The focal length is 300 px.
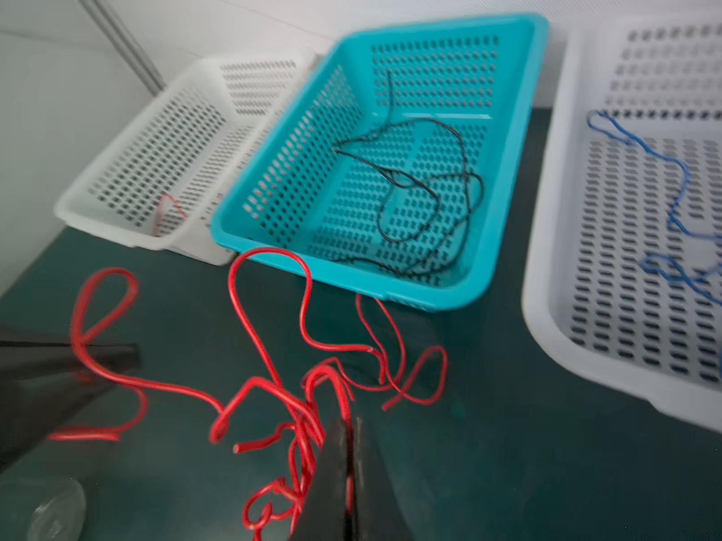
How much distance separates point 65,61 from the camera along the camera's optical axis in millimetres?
539

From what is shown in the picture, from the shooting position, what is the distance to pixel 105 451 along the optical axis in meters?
0.32

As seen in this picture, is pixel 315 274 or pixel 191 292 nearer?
pixel 315 274

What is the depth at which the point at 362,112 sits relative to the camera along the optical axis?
47.0 centimetres

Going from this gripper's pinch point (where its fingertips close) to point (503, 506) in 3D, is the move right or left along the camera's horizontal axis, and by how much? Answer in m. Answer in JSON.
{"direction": "right", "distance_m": 0.106}

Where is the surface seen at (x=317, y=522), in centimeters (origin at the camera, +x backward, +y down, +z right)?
(-6.0, 4.6, -0.9)

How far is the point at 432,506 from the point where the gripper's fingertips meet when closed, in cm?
19.3

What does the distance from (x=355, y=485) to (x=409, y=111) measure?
0.48m

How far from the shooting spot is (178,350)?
14.14 inches

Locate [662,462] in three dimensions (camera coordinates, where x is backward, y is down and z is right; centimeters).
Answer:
(-21.9, 12.3, 20.5)

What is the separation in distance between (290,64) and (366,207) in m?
0.26

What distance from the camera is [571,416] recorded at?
24.3 cm

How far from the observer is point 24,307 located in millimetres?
472

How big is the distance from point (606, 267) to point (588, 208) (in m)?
0.07

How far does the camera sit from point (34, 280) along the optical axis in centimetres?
50.2

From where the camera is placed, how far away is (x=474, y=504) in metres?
0.23

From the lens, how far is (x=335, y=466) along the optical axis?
7.4cm

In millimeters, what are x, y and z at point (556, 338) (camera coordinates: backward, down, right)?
(-174, 35, 108)

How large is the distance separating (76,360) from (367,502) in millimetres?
189

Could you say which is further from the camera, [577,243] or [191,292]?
[191,292]

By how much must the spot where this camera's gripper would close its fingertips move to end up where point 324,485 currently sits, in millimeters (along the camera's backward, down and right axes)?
(27, -3, -4)

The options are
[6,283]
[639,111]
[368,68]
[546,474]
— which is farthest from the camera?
[6,283]

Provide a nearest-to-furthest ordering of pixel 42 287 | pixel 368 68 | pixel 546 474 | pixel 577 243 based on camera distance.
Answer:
pixel 546 474 → pixel 577 243 → pixel 368 68 → pixel 42 287

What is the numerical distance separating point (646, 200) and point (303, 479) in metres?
0.38

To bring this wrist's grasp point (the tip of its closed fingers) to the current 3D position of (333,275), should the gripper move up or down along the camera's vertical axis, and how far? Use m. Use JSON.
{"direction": "up", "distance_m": 0.045}

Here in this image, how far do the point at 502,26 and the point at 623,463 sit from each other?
15.93 inches

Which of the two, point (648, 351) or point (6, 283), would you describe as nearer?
point (648, 351)
